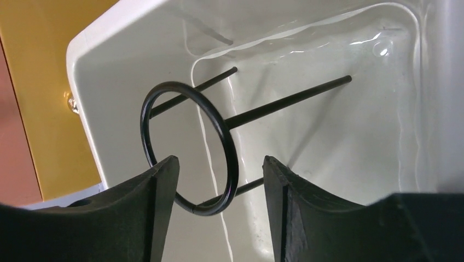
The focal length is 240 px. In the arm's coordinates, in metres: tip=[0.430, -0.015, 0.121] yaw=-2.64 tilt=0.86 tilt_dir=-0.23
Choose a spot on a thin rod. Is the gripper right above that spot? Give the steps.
Thin rod: at (171, 103)
Going straight down, the gripper lands at: (295, 123)
Error right in the image ≈ -0.078 m
Error up in the image ≈ 0.022 m
Image right, in the arm's axes = (cos(yaw), sin(yaw)) = (cos(-2.64), sin(-2.64)) = (-0.877, -0.481)
Image up, in the arm's axes = (-sin(yaw), cos(yaw)) = (0.481, -0.877)
Move = error right × image right + error up × image up = -0.078 × (-0.877, -0.481) + 0.022 × (0.481, -0.877) = (0.079, 0.018) m
New position = tip + move = (0.430, -0.015) + (0.079, 0.018) = (0.509, 0.003) m
Length of the move = √(0.079² + 0.018²) = 0.081 m
Lined up (within 0.02 m)? 0.081 ≥ 0.02, so no
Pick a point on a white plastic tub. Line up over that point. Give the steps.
White plastic tub: at (367, 138)
Going straight down, the gripper lands at: (295, 123)
Error right in the image ≈ 0.063 m
Error up in the image ≈ 0.000 m
Image right, in the arm's axes = (cos(yaw), sin(yaw)) = (cos(-2.64), sin(-2.64)) = (-0.877, -0.481)
Image up, in the arm's axes = (-sin(yaw), cos(yaw)) = (0.481, -0.877)
Move = error right × image right + error up × image up = 0.063 × (-0.877, -0.481) + 0.000 × (0.481, -0.877) = (-0.055, -0.030) m
New position = tip + move = (0.430, -0.015) + (-0.055, -0.030) = (0.375, -0.045) m
Length of the move = √((-0.055)² + (-0.030)²) = 0.063 m
Lined up already (within 0.02 m)? 0.063 ≥ 0.02, so no
